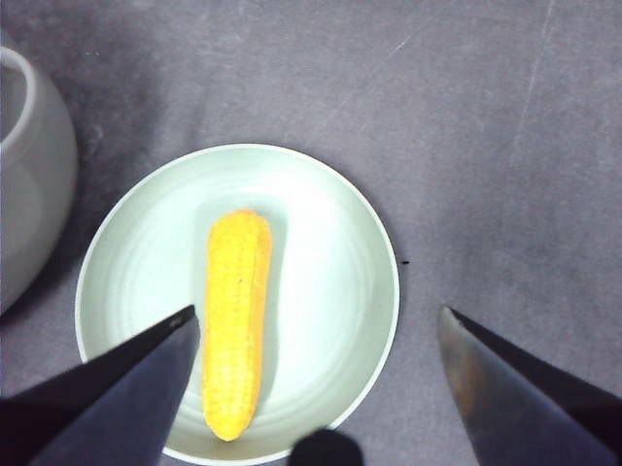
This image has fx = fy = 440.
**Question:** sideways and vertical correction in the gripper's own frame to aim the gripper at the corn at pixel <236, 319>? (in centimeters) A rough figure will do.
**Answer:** Go 5 centimeters left and 7 centimeters down.

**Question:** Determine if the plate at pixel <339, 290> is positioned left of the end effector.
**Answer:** No.

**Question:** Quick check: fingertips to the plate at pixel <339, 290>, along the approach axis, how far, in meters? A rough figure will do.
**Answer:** About 0.15 meters, forward only.

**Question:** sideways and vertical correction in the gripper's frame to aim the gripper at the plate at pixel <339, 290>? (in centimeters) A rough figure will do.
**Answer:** It's 1 centimeter right and 7 centimeters down.

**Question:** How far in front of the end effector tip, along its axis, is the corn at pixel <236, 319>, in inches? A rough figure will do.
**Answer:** 4 inches more.

